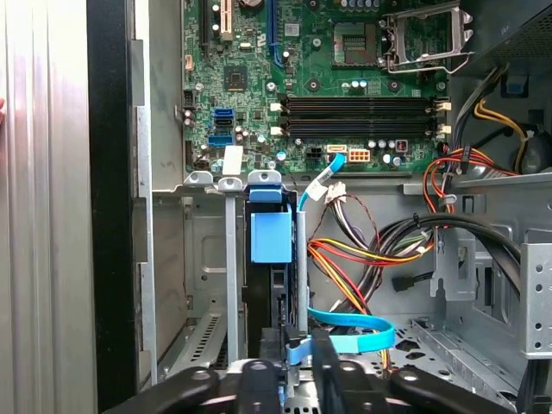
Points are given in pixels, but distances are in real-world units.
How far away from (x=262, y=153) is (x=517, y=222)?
0.670 feet

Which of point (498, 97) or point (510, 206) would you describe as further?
point (498, 97)

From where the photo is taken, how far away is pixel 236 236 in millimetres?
185

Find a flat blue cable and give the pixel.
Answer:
[373,341]

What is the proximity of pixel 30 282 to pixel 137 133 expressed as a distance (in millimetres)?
269

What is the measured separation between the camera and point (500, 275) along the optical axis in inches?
12.24

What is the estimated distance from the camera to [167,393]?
0.09 meters

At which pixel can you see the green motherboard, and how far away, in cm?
(345,112), 31.0 cm

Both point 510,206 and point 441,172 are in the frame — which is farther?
point 441,172

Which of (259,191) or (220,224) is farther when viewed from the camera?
(220,224)

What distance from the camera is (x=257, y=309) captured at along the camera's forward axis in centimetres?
18.3

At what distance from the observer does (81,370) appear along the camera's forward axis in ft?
1.11

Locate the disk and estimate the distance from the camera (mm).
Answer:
[272, 237], 178 mm

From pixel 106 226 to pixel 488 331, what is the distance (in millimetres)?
277

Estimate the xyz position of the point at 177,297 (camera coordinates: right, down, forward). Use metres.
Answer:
(-0.084, 0.074, 0.290)

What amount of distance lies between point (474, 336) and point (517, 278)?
9.3 cm

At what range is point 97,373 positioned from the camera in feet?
0.53

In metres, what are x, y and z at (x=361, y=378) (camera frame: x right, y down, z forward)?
(0.027, 0.052, 0.106)

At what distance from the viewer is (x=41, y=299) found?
0.34 metres

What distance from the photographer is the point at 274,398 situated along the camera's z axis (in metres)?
0.09
